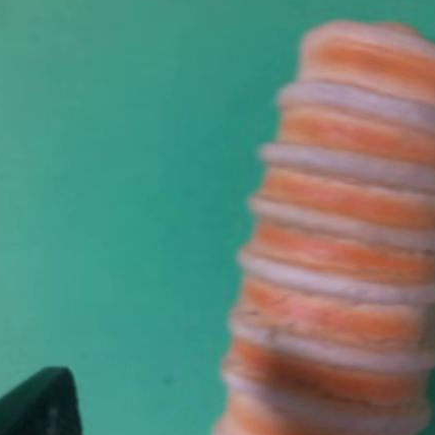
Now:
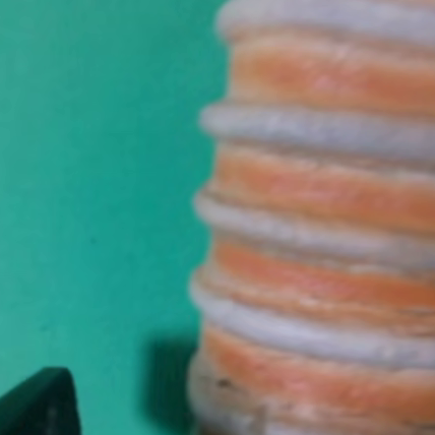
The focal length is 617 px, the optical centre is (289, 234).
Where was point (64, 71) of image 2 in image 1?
[169, 118]
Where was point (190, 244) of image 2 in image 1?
[238, 235]
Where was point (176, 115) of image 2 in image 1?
[238, 151]
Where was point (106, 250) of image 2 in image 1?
[182, 235]
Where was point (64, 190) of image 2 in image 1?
[160, 193]
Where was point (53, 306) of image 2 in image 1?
[143, 270]
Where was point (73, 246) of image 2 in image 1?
[161, 230]
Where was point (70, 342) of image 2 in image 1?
[152, 295]
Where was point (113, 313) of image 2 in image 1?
[182, 277]
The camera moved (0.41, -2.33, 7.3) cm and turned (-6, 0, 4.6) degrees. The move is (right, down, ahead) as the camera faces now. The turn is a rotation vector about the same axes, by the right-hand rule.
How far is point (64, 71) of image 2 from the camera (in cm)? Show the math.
In image 1: (169, 118)
Lens distortion: small
Without the rotation = (169, 118) rotated by (6, 0, -4.6) degrees = (154, 60)
Parallax in x = 154 − 64 = 90 px
Pixels from centre = 154 − 289 = -135 px
Depth = (focal length × move right − pixels from centre × move ahead) ÷ parallax = (617 × 0.41 − (-135) × 7.3) ÷ 90 = (252.97 − (-985.5)) ÷ 90 = 1238.47 ÷ 90 = 13.8 cm
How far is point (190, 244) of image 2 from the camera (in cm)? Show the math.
In image 1: (238, 235)
Lens distortion: small
Without the rotation = (238, 235) rotated by (6, 0, -4.6) degrees = (235, 174)
Parallax in y = 174 − 244 = -70 px
Pixels from centre = 174 − 234 = -60 px
Depth = (focal length × move down − pixels from centre × move ahead) ÷ parallax = (617 × (-2.33) − (-60) × 7.3) ÷ (-70) = (-1437.61 − (-438)) ÷ (-70) = -999.61 ÷ (-70) = 14.3 cm
